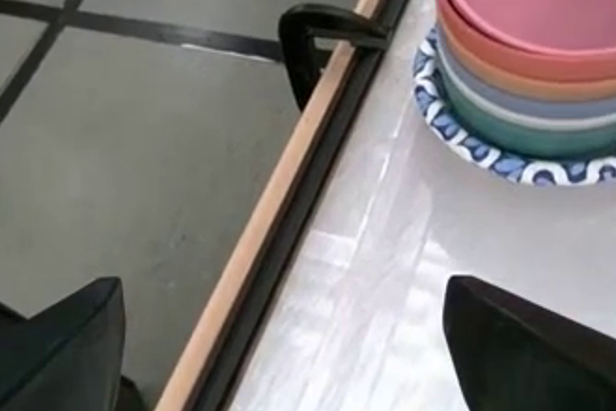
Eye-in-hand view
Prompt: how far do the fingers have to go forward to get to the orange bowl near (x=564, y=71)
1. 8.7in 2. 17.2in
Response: 1

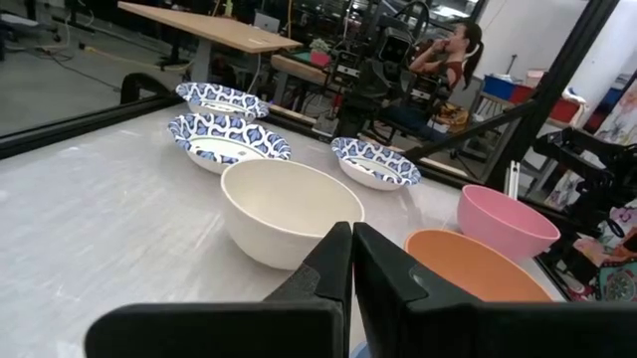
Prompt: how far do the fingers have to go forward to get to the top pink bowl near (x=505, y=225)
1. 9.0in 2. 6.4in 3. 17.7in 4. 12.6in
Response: 4

